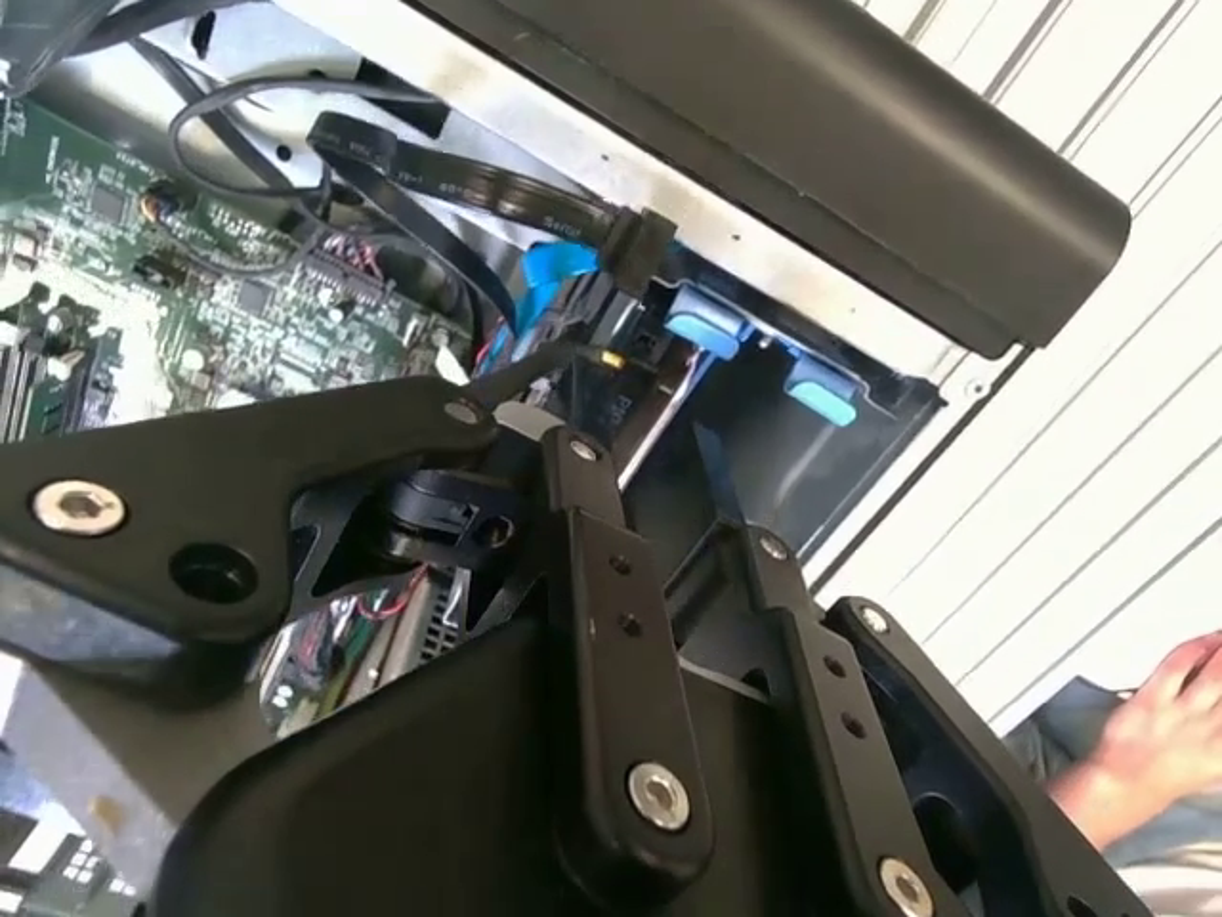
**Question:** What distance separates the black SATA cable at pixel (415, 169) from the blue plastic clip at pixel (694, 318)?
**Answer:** ~62 mm

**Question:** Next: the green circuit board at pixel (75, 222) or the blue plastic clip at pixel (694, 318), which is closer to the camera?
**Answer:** The blue plastic clip sits closer.

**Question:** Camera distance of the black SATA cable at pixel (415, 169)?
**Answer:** The camera is 127 mm from the black SATA cable at pixel (415, 169).

